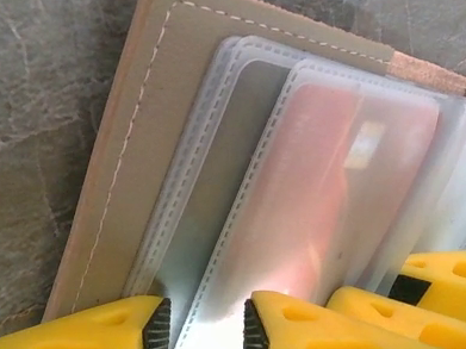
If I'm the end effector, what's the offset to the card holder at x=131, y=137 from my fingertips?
1.2cm to the left, 3.9cm up, 0.0cm back
